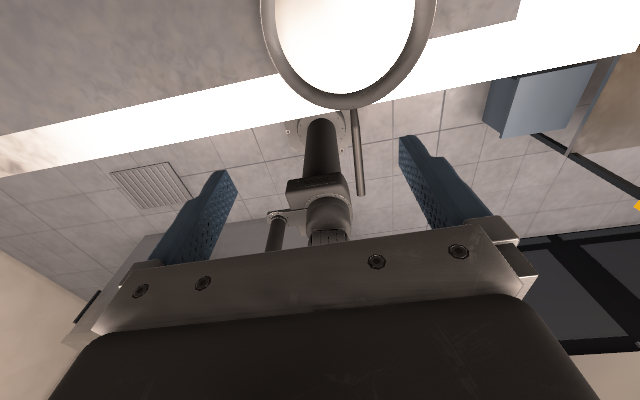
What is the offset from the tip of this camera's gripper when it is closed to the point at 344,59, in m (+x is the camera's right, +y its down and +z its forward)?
(0.054, -0.259, 0.313)

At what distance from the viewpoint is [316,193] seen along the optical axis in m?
0.775

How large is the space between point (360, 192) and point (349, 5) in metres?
0.360

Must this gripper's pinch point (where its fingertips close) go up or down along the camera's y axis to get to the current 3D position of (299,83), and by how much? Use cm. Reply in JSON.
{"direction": "up", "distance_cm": 21.2}

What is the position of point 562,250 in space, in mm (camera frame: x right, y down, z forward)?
(2096, 437, 2017)

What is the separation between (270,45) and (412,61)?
0.254 metres

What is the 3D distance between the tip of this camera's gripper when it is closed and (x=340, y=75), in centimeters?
41.0

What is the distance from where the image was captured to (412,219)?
2028mm

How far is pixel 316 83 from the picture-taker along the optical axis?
494 mm

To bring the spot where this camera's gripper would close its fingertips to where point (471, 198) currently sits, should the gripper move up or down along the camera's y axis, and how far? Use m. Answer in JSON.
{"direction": "down", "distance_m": 0.021}

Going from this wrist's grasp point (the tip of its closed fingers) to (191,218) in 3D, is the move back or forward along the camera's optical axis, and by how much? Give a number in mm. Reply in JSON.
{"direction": "back", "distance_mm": 35}

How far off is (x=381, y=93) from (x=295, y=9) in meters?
0.214

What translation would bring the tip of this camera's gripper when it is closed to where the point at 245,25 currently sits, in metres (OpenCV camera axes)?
(-0.133, -0.302, 0.280)

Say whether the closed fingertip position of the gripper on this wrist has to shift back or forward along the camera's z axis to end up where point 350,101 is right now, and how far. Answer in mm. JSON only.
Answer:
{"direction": "forward", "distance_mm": 328}

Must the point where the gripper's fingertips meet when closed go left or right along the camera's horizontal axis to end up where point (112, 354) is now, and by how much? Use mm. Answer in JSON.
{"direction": "left", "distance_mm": 45}

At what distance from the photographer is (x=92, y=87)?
1.640ft

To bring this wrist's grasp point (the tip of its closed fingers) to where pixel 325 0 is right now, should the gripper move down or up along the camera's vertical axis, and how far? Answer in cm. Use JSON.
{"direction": "up", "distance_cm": 32.8}

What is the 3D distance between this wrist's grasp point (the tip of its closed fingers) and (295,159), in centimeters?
153.5

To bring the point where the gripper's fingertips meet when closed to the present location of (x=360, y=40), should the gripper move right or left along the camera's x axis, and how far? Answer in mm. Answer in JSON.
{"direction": "right", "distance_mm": 83}

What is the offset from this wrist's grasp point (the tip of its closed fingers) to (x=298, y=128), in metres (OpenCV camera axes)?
(-0.121, -0.397, 1.214)
